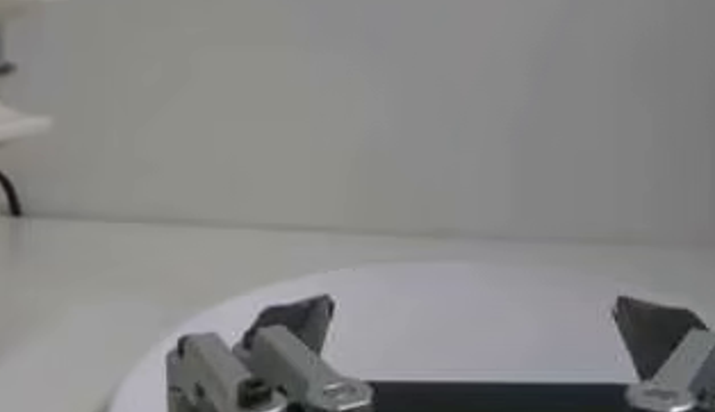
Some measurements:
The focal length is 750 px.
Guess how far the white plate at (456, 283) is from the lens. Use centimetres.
Maybe 46.9cm.

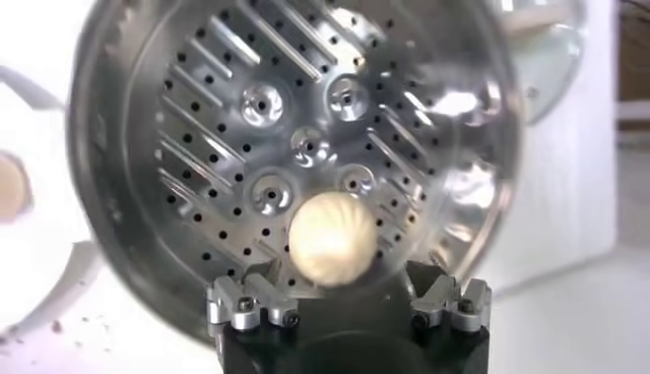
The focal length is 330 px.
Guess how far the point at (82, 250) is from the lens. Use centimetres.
Maybe 37.5cm.

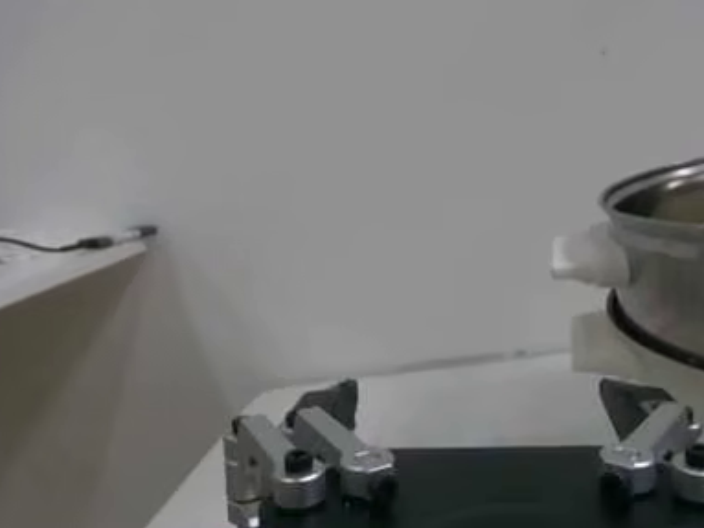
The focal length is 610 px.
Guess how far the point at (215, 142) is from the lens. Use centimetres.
Maybe 73.0cm.

